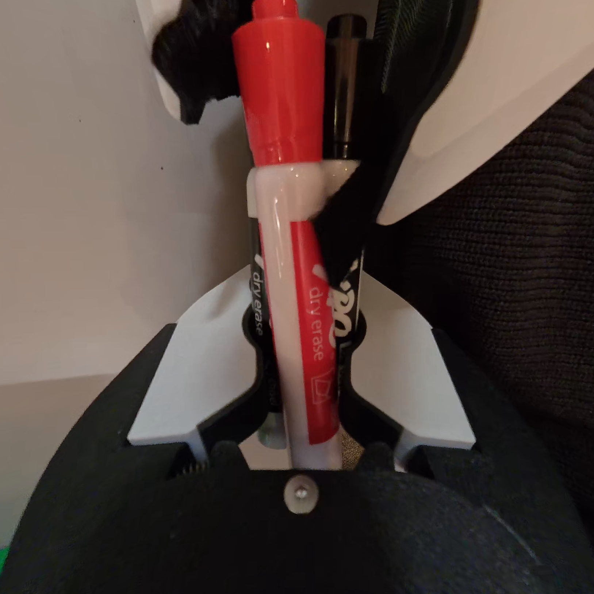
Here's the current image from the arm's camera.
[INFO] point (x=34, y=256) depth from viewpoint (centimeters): 11.5
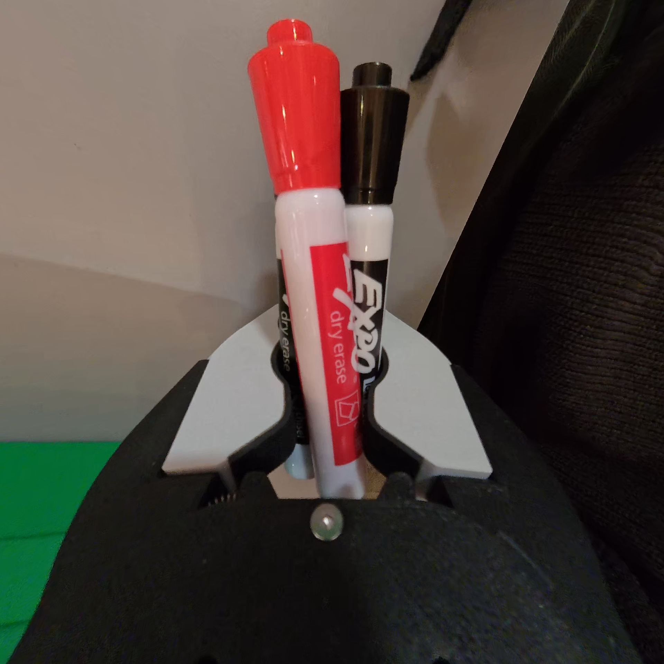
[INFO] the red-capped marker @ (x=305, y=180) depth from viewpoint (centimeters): 6.0
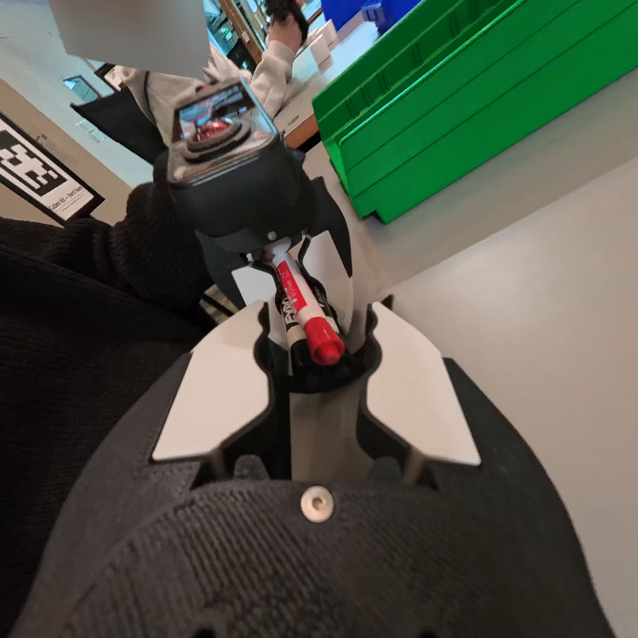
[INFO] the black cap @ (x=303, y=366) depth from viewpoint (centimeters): 14.7
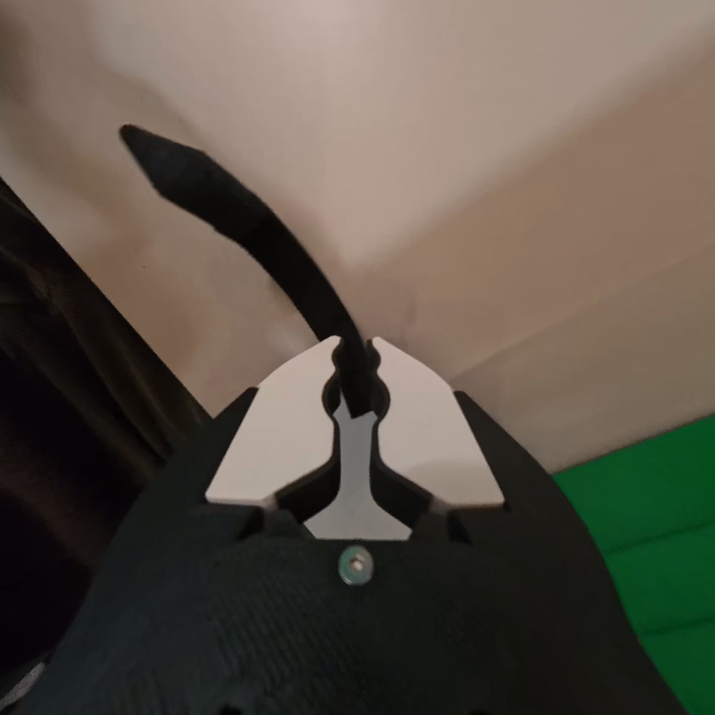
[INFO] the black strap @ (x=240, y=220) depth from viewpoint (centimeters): 12.4
